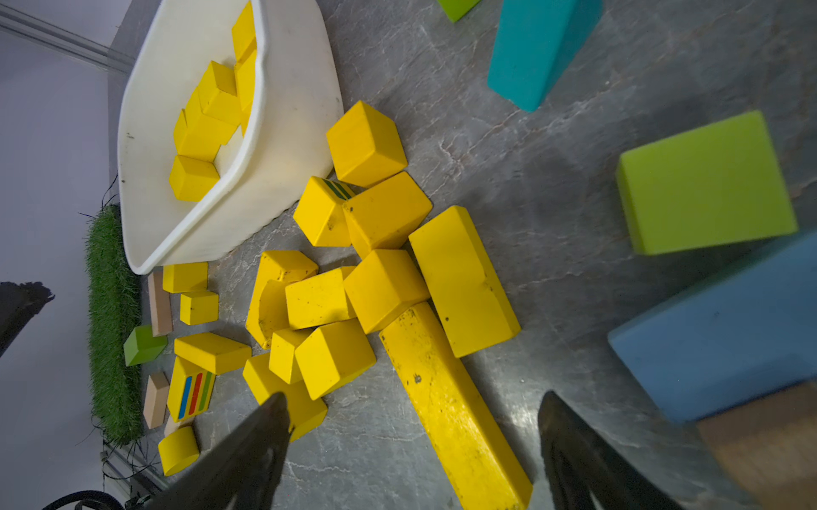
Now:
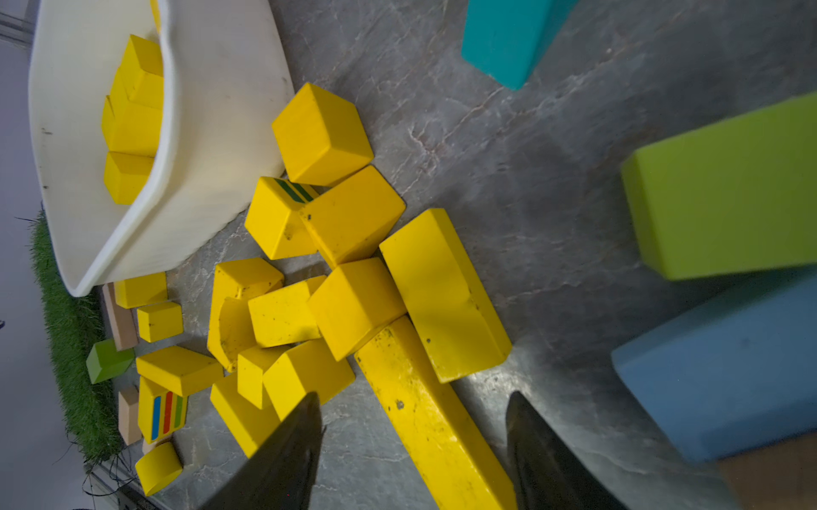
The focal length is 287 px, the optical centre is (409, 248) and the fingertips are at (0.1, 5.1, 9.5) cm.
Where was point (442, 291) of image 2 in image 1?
[462, 274]
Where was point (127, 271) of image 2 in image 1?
[184, 255]
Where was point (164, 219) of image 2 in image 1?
[229, 207]
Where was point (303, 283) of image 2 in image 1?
[337, 270]
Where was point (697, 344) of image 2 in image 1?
[677, 318]
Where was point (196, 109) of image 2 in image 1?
[271, 117]
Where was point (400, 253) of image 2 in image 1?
[426, 243]
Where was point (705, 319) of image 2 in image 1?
[685, 297]
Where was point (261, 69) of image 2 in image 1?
[321, 90]
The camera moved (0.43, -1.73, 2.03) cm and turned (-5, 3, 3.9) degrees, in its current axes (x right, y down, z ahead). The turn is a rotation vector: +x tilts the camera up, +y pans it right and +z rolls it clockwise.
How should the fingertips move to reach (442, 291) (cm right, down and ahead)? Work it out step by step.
Same point in image 1: (462, 274)
Lens distortion: small
With the camera's turn undone = (462, 274) rotated by (5, -3, -3.9) degrees = (447, 246)
Parallax in y = 246 - 291 = -45 px
Pixels from centre = 246 - 248 = -2 px
Depth = (focal length × move down - pixels from centre × move ahead) / parallax = (287 × (-1.73) - (-2) × 2.03) / (-45) = (-496.51 - (-4.06)) / (-45) = -492.45 / (-45) = 10.9 cm
Right of the camera = (x - centre x) × depth / focal length = (442 - 409) × 10.9 / 287 = 1.3 cm
Down from the camera = (y - centre y) × depth / focal length = (291 - 248) × 10.9 / 287 = 1.6 cm
Offset = (right, down, depth) - fingertips = (1.3, 1.6, 10.9) - (0.1, 5.1, 9.5) = (1.2, -3.5, 1.4) cm
Is that point where the fingertips would close? no
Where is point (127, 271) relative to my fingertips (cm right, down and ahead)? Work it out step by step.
Same point in image 1: (184, 255)
Lens distortion: small
With the camera's turn undone = (184, 255) rotated by (5, -3, -3.9) degrees = (159, 246)
Parallax in x = 159 - 127 = 32 px
Pixels from centre = 159 - 409 = -250 px
Depth = (focal length × move right - pixels from centre × move ahead) / parallax = (287 × 0.43 - (-250) × 2.03) / 32 = (123.41 - (-507.5)) / 32 = 630.91 / 32 = 19.7 cm
Right of the camera = (x - centre x) × depth / focal length = (127 - 409) × 19.7 / 287 = -19.4 cm
Down from the camera = (y - centre y) × depth / focal length = (271 - 248) × 19.7 / 287 = 1.6 cm
Offset = (right, down, depth) - fingertips = (-19.4, 1.6, 19.7) - (0.1, 5.1, 9.5) = (-19.5, -3.5, 10.2) cm
Is that point where the fingertips would close? no
